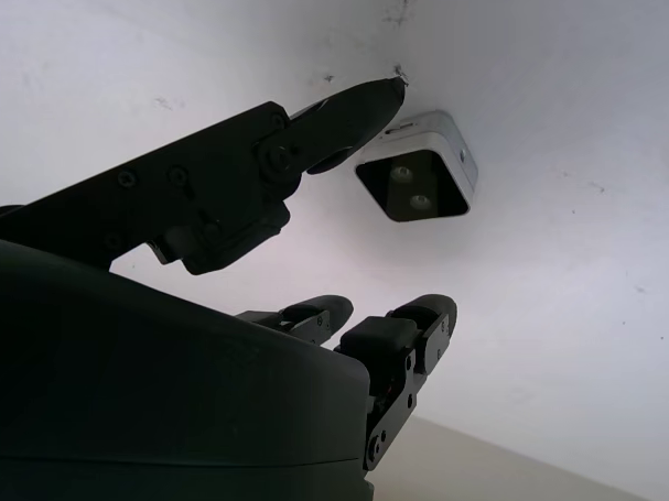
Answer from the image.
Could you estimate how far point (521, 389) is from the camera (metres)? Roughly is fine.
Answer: 0.37 metres
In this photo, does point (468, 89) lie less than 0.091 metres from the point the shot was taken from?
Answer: no
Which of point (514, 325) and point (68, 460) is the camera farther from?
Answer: point (514, 325)
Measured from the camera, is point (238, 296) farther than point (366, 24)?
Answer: yes
